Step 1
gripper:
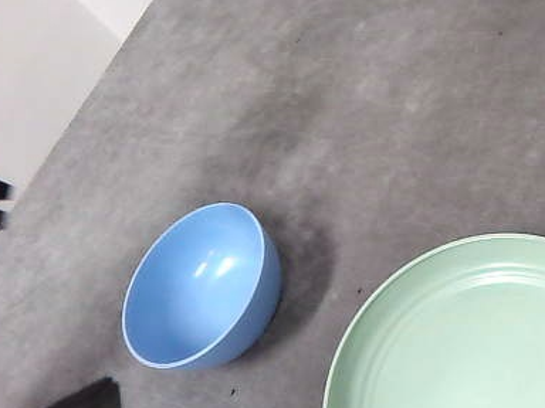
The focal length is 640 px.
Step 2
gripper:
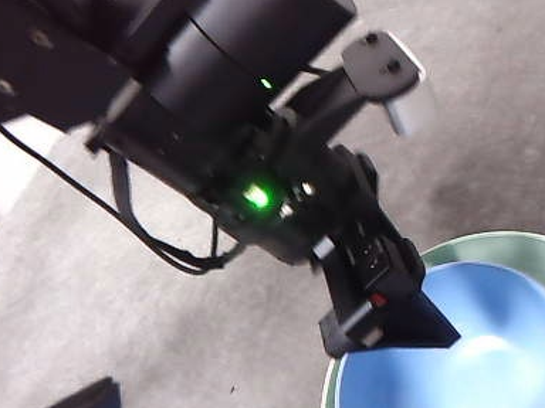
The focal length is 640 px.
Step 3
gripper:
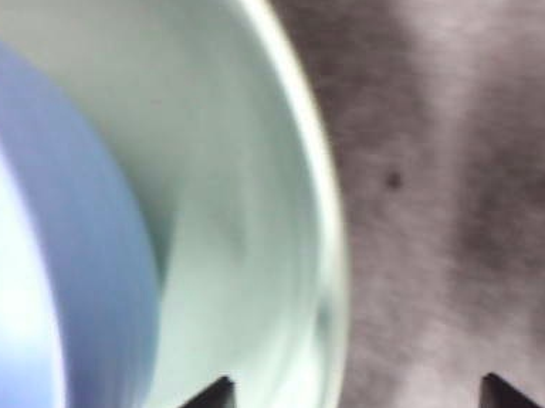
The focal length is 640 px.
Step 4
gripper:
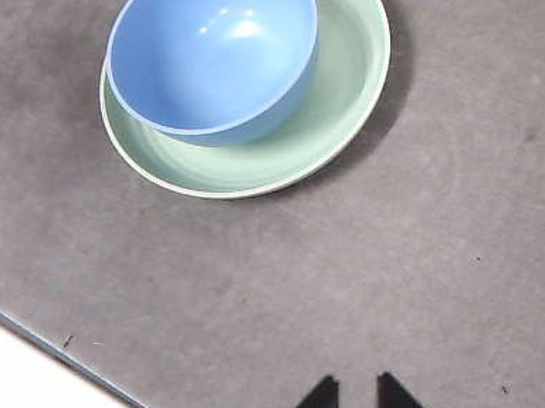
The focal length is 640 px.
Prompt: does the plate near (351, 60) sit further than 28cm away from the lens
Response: yes

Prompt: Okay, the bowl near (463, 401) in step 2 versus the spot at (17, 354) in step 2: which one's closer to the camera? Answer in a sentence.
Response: The bowl near (463, 401) in step 2 and the spot at (17, 354) in step 2 differ in depth, and the closer of them is the bowl near (463, 401) in step 2.

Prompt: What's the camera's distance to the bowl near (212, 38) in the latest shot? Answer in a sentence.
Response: As far as I can tell, the bowl near (212, 38) in the latest shot is 45.6cm from the camera.

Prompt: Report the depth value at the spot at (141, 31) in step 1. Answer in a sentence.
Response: In camera coordinates, the spot at (141, 31) in step 1 has a depth of 90.6cm.

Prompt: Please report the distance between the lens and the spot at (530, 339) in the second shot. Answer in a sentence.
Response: Measured from the camera, the spot at (530, 339) in the second shot is 34.8cm away.

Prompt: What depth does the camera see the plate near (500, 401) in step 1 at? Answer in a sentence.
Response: The distance between the lens and the plate near (500, 401) in step 1 is 34.7cm.

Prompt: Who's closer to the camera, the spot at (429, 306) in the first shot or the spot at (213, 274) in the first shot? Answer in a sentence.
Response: Comparing how far the spot at (429, 306) in the first shot and the spot at (213, 274) in the first shot are from the camera, the nearer is the spot at (429, 306) in the first shot.

